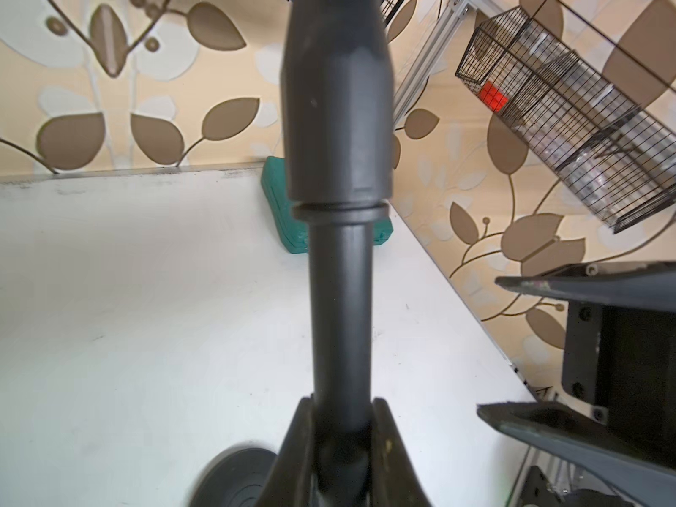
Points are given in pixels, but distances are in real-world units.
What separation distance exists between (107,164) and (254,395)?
1.296 ft

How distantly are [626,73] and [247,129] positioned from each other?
64.9 centimetres

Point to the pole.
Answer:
(340, 307)

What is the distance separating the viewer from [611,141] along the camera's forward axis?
0.45m

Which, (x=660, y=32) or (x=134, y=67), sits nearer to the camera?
(x=134, y=67)

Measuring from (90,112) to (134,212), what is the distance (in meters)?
0.13

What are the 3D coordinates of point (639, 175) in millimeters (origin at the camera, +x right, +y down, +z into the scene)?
(466, -113, 425)

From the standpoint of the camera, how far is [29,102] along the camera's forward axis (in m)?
0.34

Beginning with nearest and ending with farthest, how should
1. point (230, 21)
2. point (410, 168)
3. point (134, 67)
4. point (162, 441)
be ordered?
point (162, 441) → point (134, 67) → point (230, 21) → point (410, 168)

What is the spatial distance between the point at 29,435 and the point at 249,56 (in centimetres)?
50.4

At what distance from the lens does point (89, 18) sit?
0.31m

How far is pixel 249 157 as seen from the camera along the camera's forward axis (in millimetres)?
604

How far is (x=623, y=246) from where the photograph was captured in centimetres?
50.6

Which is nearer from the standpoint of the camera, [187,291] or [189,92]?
[187,291]

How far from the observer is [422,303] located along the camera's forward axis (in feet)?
1.95

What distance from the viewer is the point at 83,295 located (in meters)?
0.34

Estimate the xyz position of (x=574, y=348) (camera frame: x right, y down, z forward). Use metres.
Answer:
(0.148, 0.056, 0.173)

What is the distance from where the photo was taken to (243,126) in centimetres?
53.8
